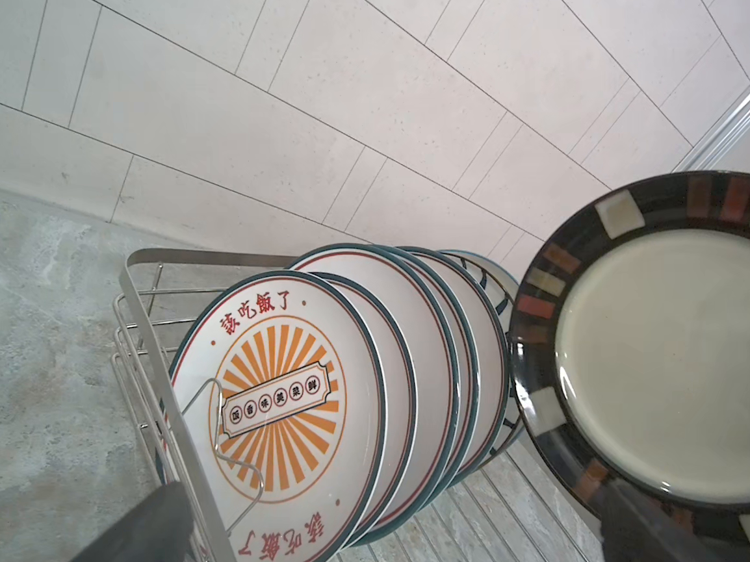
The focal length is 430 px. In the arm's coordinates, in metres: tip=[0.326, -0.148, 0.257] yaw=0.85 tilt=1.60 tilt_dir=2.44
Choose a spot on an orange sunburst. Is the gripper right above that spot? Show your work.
Orange sunburst: pixel (277, 422)
Spot straight below the gripper: below the image
Offset right in the image ≈ 0.006 m
Offset up in the image ≈ 0.158 m
Image right, in the arm's axes = (cos(yaw), sin(yaw)) = (cos(0.85), sin(0.85)) = (0.660, 0.751)
Image up, in the arm's axes = (-sin(yaw), cos(yaw)) = (-0.751, 0.660)
Move = offset right × image right + offset up × image up = 0.006 × (0.660, 0.751) + 0.158 × (-0.751, 0.660) = (-0.115, 0.109) m
New position = tip + move = (0.326, -0.148) + (-0.115, 0.109) = (0.211, -0.039) m
Distance to move = √((-0.115)² + 0.109²) = 0.158 m
Lined up (within 0.02 m)? 0.158 ≥ 0.02, so no
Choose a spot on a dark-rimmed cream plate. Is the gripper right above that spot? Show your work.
Dark-rimmed cream plate: pixel (696, 369)
Spot straight below the gripper: below the image
Offset right in the image ≈ 0.222 m
Offset up in the image ≈ 0.163 m
Image right, in the arm's axes = (cos(yaw), sin(yaw)) = (cos(0.85), sin(0.85)) = (0.660, 0.751)
Image up, in the arm's axes = (-sin(yaw), cos(yaw)) = (-0.751, 0.660)
Move = offset right × image right + offset up × image up = 0.222 × (0.660, 0.751) + 0.163 × (-0.751, 0.660) = (0.024, 0.274) m
New position = tip + move = (0.326, -0.148) + (0.024, 0.274) = (0.350, 0.126) m
Distance to move = √(0.024² + 0.274²) = 0.275 m
Lined up (within 0.02 m)? 0.275 ≥ 0.02, so no
